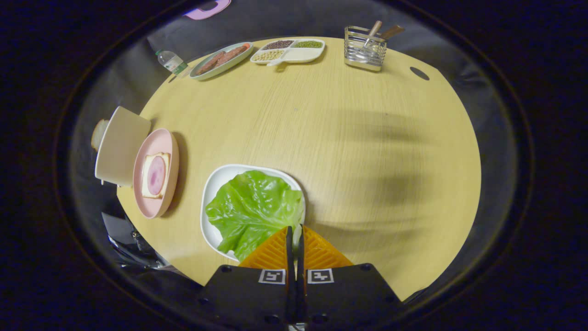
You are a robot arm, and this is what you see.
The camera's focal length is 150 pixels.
<question>What distance is the white plate at <215, 184> from the camera at, in cm?</question>
<answer>Around 19.2 cm</answer>
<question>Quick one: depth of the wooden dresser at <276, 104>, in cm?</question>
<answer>Can't see any wooden dresser</answer>
